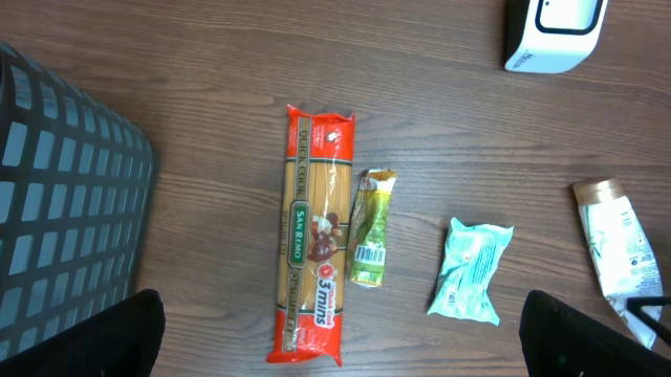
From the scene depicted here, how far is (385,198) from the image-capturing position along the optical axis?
0.392m

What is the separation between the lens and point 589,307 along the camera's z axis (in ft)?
1.456

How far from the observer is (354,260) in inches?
15.46

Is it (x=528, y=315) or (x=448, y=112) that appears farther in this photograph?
(x=448, y=112)

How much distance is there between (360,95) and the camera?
0.450 m

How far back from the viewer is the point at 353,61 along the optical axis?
452mm

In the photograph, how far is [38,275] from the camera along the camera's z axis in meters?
0.256

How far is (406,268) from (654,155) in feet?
1.216

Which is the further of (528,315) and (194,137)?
(194,137)

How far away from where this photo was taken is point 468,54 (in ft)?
1.495

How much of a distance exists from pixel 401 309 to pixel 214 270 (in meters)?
0.245

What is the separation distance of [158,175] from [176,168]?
0.082 ft

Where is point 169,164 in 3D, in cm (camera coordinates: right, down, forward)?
(-21.9, -3.2, 44.1)

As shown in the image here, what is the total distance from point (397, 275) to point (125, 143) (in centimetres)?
34.8

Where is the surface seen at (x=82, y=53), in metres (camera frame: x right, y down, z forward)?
(-0.338, -0.180, 0.446)

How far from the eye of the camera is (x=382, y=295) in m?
0.439

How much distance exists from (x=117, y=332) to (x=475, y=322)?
17.83 inches

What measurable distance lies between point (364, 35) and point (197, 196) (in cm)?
30.6

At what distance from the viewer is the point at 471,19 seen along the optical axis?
1.502 ft

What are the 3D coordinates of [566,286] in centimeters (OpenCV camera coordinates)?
(30.2, 12.8, 44.5)

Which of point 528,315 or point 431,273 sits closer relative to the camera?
point 528,315
